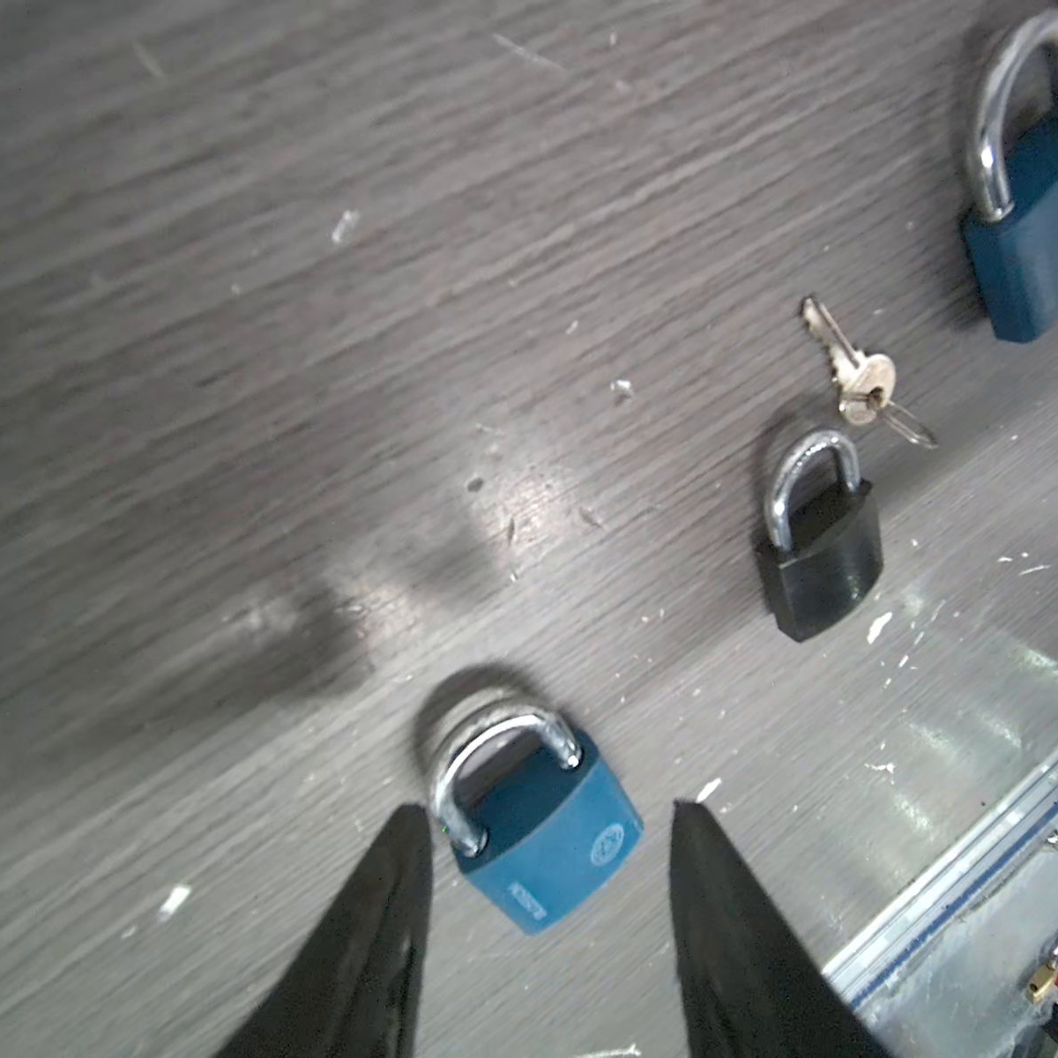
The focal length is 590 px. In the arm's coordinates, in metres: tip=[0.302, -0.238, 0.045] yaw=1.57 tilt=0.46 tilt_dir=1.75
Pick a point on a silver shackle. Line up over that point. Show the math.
Silver shackle: pixel (510, 714)
Where the gripper would land: (468, 710)
Gap right in the image ≈ 0.008 m
Gap up in the image ≈ -0.002 m
Image right, in the arm's axes = (cos(yaw), sin(yaw)) = (cos(1.57), sin(1.57)) = (0.001, 1.000)
Image up, in the arm's axes = (-sin(yaw), cos(yaw)) = (-1.000, 0.001)
Move = gap right · image right + gap up · image up = 0.008 · (0.001, 1.000) + (-0.002) · (-1.000, 0.001) = (0.002, 0.008) m
New position = tip + move = (0.302, -0.238) + (0.002, 0.008) = (0.304, -0.230) m
Length of the move = √(0.002² + 0.008²) = 0.008 m
Lined up before the move (within 0.02 m)? 0.008 < 0.02, so yes
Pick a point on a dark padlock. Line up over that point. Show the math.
Dark padlock: pixel (821, 548)
Where the gripper would land: (468, 710)
Gap right in the image ≈ 0.084 m
Gap up in the image ≈ 0.021 m
Image right, in the arm's axes = (cos(yaw), sin(yaw)) = (cos(1.57), sin(1.57)) = (0.001, 1.000)
Image up, in the arm's axes = (-sin(yaw), cos(yaw)) = (-1.000, 0.001)
Move = gap right · image right + gap up · image up = 0.084 · (0.001, 1.000) + 0.021 · (-1.000, 0.001) = (-0.021, 0.084) m
New position = tip + move = (0.302, -0.238) + (-0.021, 0.084) = (0.281, -0.154) m
Length of the move = √((-0.021)² + 0.084²) = 0.087 m
Lined up before the move (within 0.02 m)? 0.087 ≥ 0.02, so no
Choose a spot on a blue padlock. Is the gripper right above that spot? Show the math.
Blue padlock: pixel (551, 835)
Where the gripper would land: (468, 710)
Gap right in the image ≈ 0.014 m
Gap up in the image ≈ -0.029 m
Image right, in the arm's axes = (cos(yaw), sin(yaw)) = (cos(1.57), sin(1.57)) = (0.001, 1.000)
Image up, in the arm's axes = (-sin(yaw), cos(yaw)) = (-1.000, 0.001)
Move = gap right · image right + gap up · image up = 0.014 · (0.001, 1.000) + (-0.029) · (-1.000, 0.001) = (0.029, 0.014) m
New position = tip + move = (0.302, -0.238) + (0.029, 0.014) = (0.331, -0.224) m
Length of the move = √(0.029² + 0.014²) = 0.032 m
Lined up (within 0.02 m)? 0.032 ≥ 0.02, so no
